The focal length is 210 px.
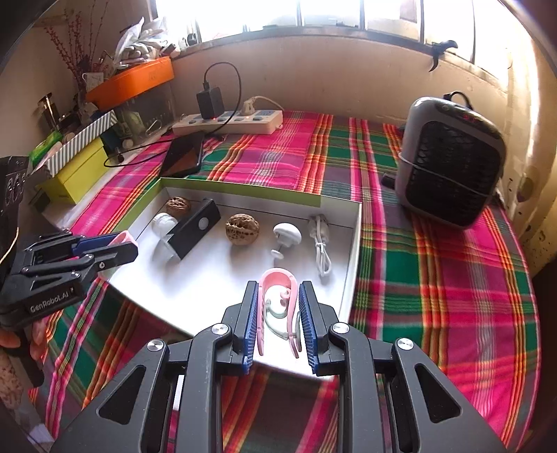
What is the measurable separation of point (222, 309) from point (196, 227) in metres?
0.088

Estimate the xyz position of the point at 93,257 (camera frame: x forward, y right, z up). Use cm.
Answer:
(12.0, -14.2, -1.8)

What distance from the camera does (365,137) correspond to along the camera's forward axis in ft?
1.135

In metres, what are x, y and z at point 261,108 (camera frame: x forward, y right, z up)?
(0.440, -0.035, 0.293)

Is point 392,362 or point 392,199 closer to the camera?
point 392,362

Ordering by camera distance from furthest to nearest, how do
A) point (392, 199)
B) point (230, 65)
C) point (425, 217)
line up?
point (230, 65) → point (392, 199) → point (425, 217)

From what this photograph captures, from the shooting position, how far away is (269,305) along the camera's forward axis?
0.358 feet

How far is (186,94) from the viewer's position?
0.496 metres

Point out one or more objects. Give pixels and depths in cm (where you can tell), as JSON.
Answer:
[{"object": "white cable", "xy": [321, 244]}, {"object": "matching pink clip", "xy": [275, 275], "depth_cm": 11.9}, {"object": "white knob", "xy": [286, 234], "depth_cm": 18.2}, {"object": "grey heater", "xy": [448, 167], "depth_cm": 14.9}]

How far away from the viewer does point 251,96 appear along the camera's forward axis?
18.62 inches

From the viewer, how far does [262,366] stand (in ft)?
0.437

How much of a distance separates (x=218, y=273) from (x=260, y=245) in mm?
47

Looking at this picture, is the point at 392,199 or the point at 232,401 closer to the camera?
the point at 232,401

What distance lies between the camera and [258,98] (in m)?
0.409

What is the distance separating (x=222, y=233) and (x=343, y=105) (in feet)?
1.407

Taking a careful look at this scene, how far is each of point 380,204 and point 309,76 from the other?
1.236 ft

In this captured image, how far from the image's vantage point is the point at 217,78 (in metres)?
0.449

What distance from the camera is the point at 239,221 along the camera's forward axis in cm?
19.0
